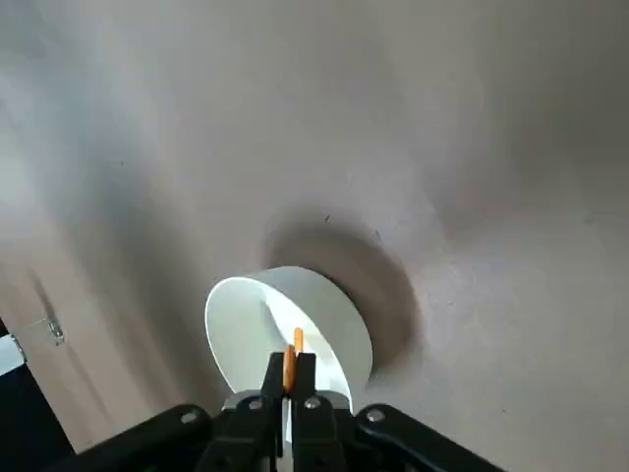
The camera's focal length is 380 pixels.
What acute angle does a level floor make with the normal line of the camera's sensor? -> 47°
